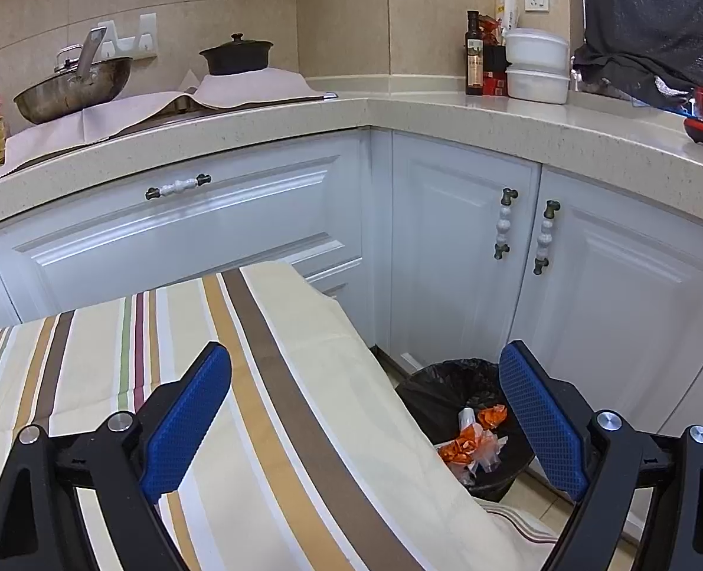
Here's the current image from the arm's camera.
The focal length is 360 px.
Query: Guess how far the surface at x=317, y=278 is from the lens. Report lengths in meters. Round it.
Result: ~0.84 meters
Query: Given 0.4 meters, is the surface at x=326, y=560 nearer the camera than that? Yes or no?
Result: Yes
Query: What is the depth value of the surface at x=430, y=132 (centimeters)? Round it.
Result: ~58 centimeters
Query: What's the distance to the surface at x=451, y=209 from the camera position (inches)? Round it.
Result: ~25 inches
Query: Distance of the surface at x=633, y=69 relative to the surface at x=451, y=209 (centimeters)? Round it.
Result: ~65 centimeters
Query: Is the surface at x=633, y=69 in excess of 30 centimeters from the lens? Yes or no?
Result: Yes
